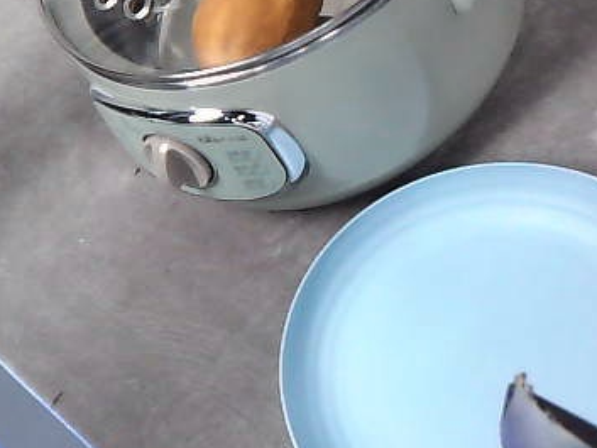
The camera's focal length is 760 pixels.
A straight line from the plate located at <498, 344> to the orange-brown potato located at <259, 0> would be 0.210 m long.
Measured from the camera, the farther of the steamer located at <362, 75> and the spot at pixel <247, 406> is the spot at pixel <247, 406>.
Of the spot at pixel <44, 193> and the plate located at <498, 344>, nearest the camera position is the plate located at <498, 344>.
Along the camera's viewing axis, the orange-brown potato located at <259, 0> is 0.399 m out.
Seen from the camera, the spot at pixel <269, 349> lies at a depth of 0.418 m.
In the comparison between the spot at pixel <511, 120> and the spot at pixel <553, 300>, the closer to the camera is the spot at pixel <553, 300>.
